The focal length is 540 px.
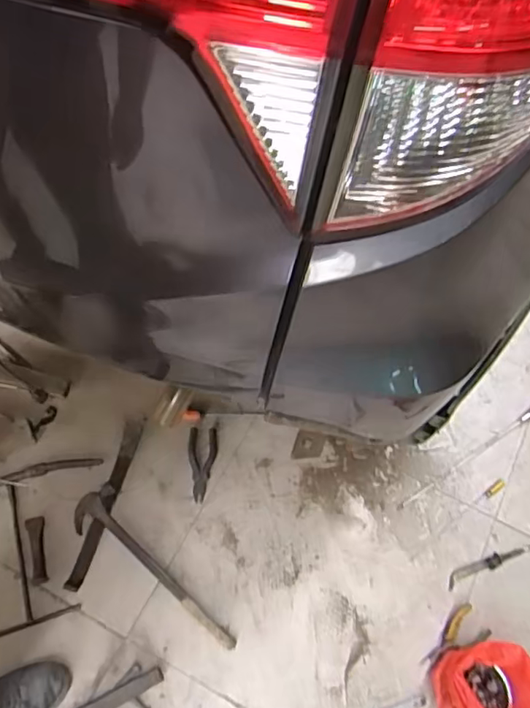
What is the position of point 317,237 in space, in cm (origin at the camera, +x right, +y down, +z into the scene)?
(4.3, -9.3, 44.6)

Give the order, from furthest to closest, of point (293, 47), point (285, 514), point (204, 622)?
point (285, 514)
point (204, 622)
point (293, 47)

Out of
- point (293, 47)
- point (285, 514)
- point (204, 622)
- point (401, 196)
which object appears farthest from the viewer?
point (285, 514)

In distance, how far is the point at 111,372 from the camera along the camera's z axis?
130.9 cm

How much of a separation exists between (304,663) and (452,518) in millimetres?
448

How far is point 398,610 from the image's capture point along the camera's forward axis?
1.092 meters

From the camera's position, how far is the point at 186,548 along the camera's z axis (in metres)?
1.136

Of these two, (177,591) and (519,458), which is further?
(519,458)

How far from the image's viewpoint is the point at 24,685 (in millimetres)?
950

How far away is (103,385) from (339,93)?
3.534 ft

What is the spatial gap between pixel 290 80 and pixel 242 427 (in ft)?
3.278

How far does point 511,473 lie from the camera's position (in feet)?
4.082

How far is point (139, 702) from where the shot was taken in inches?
39.44

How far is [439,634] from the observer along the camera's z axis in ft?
3.468

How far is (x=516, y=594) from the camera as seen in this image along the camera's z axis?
110.5 cm

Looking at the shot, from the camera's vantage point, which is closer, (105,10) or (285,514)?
(105,10)

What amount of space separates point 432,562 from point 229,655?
1.527 feet

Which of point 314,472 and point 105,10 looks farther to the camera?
point 314,472

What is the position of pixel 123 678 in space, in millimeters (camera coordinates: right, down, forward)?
(-274, 629, 1016)

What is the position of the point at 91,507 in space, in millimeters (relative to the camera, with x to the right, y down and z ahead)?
(-375, 333, 1160)

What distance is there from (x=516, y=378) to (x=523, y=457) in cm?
21.2

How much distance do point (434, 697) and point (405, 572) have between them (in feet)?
0.768

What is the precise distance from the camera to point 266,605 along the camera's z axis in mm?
1092
